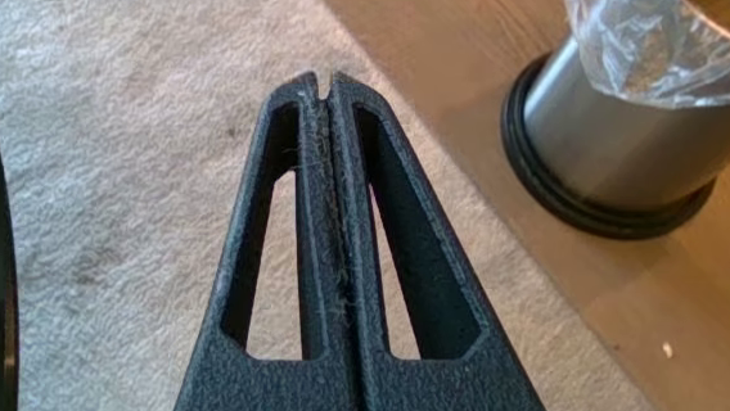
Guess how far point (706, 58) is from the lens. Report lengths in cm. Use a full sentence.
Point (706, 58) is at a depth of 62.3 cm.

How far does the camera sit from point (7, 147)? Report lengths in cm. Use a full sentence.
The distance between the lens and point (7, 147) is 80.9 cm.

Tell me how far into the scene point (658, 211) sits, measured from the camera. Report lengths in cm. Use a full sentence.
Point (658, 211) has a depth from the camera of 88.9 cm.

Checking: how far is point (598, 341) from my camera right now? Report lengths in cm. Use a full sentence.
The image puts point (598, 341) at a depth of 84.3 cm.

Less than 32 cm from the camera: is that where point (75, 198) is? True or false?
False.

